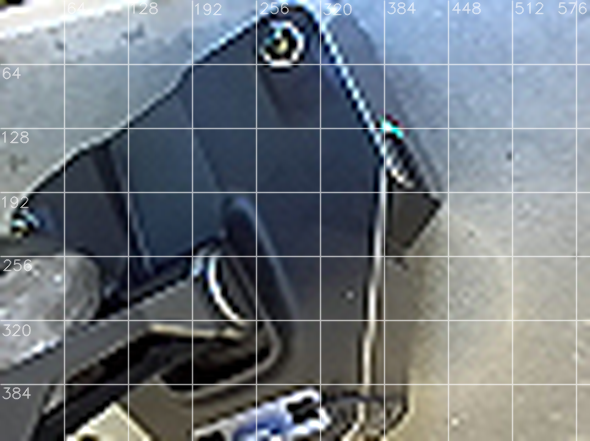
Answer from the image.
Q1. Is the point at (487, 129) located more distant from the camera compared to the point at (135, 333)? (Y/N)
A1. Y

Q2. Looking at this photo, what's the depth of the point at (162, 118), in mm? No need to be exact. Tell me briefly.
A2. The point at (162, 118) sits 738 mm from the camera.

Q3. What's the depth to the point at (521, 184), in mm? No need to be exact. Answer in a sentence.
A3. The point at (521, 184) appears at a camera distance of 758 mm.

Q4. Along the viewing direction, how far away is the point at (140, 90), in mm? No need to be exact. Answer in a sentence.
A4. Relative to the camera, the point at (140, 90) sits at a depth of 1067 mm.

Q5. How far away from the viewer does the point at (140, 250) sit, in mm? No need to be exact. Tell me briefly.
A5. The depth at the point at (140, 250) is 751 mm.

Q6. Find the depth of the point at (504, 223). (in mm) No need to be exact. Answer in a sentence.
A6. The image puts the point at (504, 223) at a depth of 776 mm.

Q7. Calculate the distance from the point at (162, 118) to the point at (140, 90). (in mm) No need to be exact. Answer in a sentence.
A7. The point at (162, 118) and the point at (140, 90) sit about 373 mm from each other.

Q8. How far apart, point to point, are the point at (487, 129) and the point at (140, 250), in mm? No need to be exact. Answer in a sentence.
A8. The segment joining the point at (487, 129) and the point at (140, 250) has a length of 563 mm.

